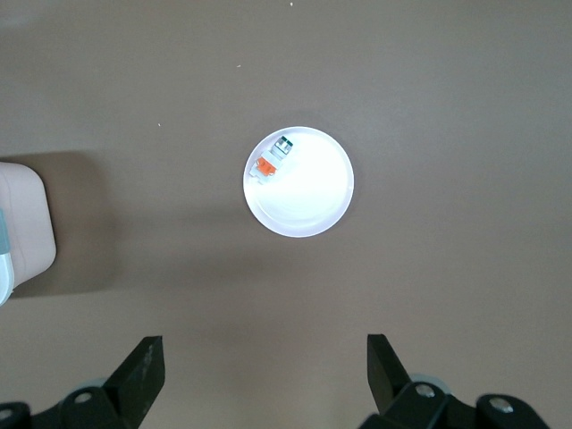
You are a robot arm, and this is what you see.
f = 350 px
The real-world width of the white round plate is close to 19 centimetres.
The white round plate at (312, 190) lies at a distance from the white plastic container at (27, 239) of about 46 centimetres.
